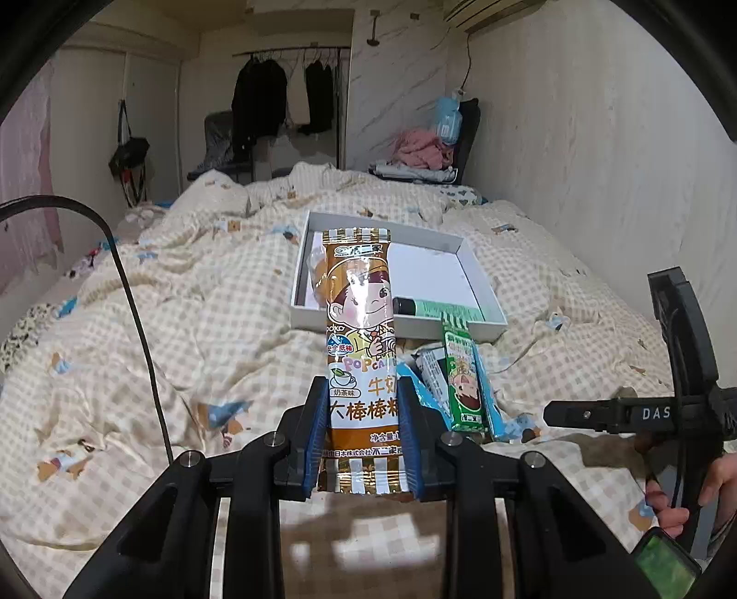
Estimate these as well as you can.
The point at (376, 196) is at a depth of 61.6cm.
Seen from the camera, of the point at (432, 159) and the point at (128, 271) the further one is the point at (432, 159).
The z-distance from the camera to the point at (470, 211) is 75.1cm.
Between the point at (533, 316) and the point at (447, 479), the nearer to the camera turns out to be the point at (447, 479).
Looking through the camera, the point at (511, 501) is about 6.0cm away.
